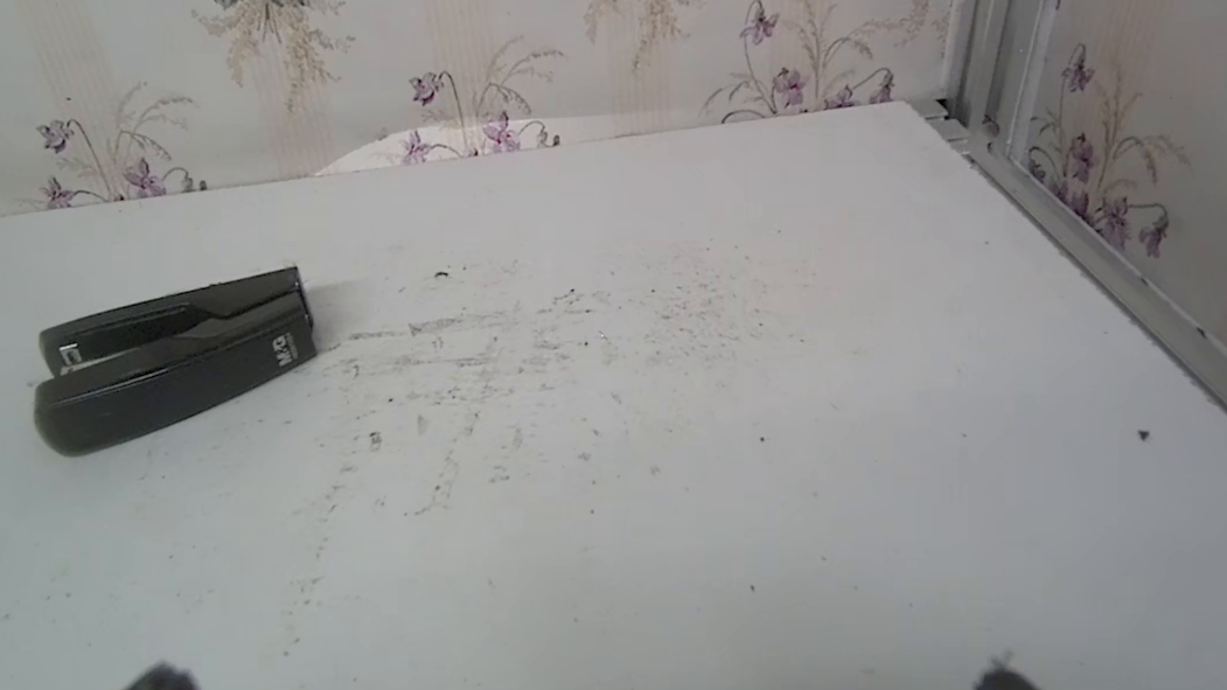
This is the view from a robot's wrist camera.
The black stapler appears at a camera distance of 30.6 cm.
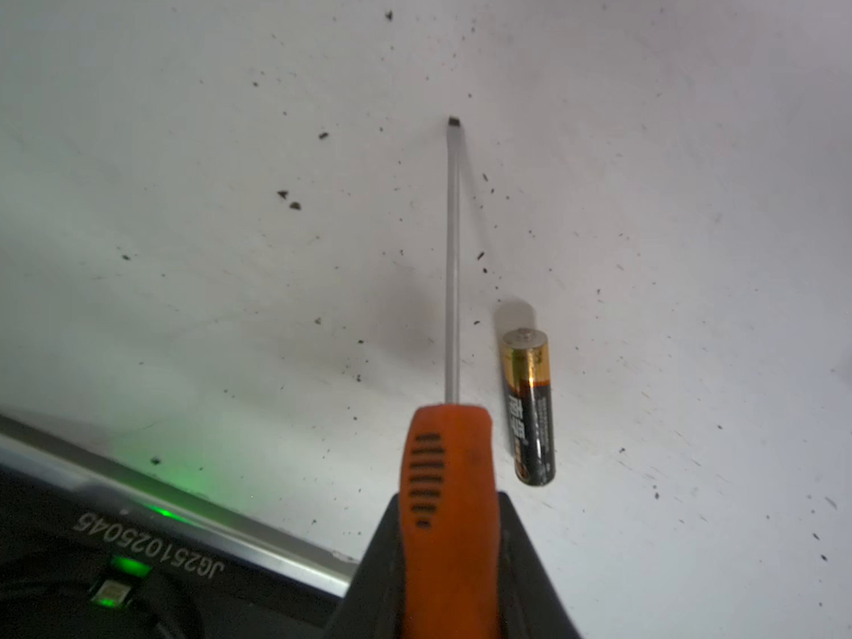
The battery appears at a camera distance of 12.3 cm.
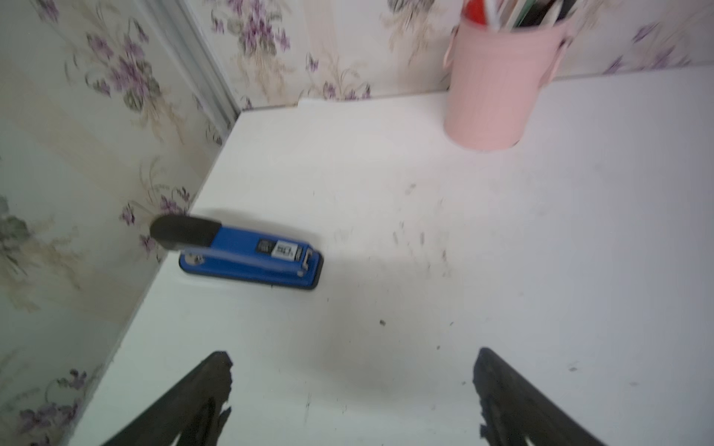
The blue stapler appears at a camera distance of 21.1 cm.
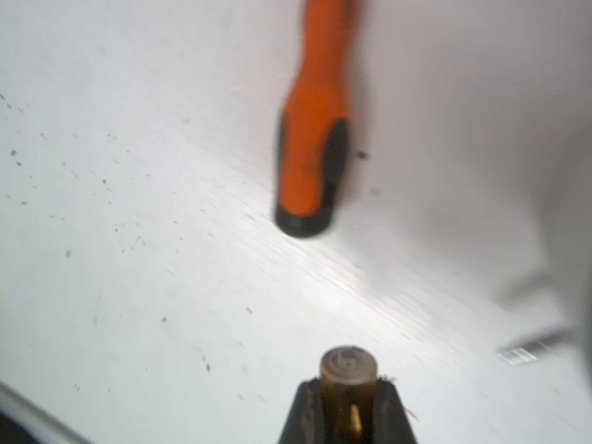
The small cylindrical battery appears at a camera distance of 7.9 cm.
